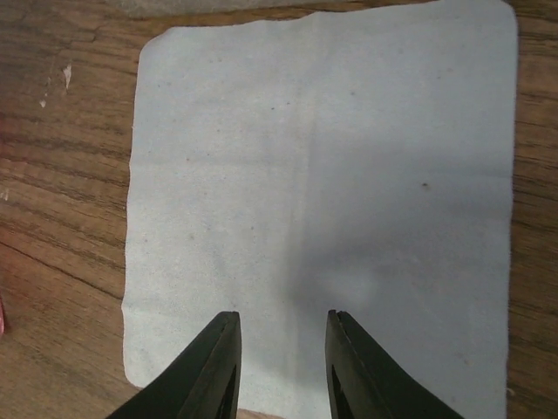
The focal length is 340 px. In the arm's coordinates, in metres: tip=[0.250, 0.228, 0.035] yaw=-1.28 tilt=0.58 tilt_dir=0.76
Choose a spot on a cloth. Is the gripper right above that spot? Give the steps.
Cloth: pixel (323, 156)
Spot straight below the gripper: (301, 314)
Error right in the picture ≈ 0.008 m
Error up in the picture ≈ 0.054 m
Picture right, in the arm's axes = (cos(yaw), sin(yaw)) = (cos(-1.28), sin(-1.28)) = (0.287, -0.958)
Picture up, in the arm's axes = (-sin(yaw), cos(yaw)) = (0.958, 0.287)
Move = error right × picture right + error up × picture up = 0.008 × (0.287, -0.958) + 0.054 × (0.958, 0.287) = (0.054, 0.008) m
Goal = tip + move = (0.250, 0.228) + (0.054, 0.008) = (0.304, 0.236) m
Distance to move = √(0.054² + 0.008²) = 0.055 m
Lined up (within 0.02 m)? 0.055 ≥ 0.02, so no
